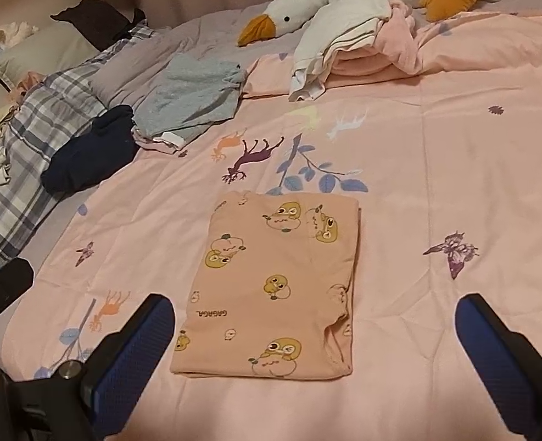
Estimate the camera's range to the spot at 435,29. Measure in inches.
That's 22.3 in.
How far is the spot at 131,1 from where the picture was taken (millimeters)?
I'd estimate 1408 mm.
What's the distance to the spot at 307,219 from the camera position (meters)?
The depth is 0.419 m.
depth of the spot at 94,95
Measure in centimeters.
98.6 cm.
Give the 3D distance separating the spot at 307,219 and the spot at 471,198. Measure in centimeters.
~20.4 cm
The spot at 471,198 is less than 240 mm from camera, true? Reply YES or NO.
NO
